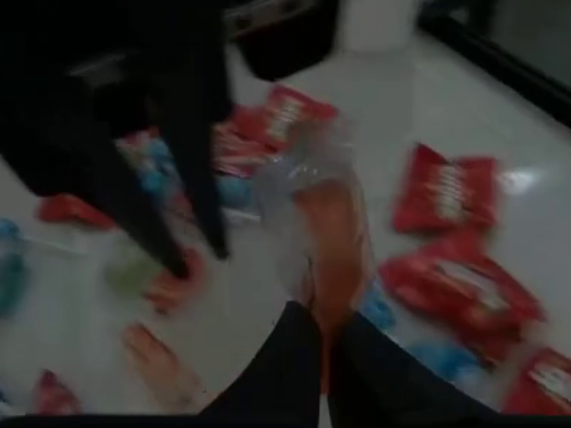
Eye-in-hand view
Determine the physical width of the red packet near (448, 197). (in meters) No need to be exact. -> approximately 0.06m
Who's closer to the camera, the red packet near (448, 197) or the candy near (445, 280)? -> the candy
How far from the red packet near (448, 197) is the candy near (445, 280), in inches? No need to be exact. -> approximately 3in
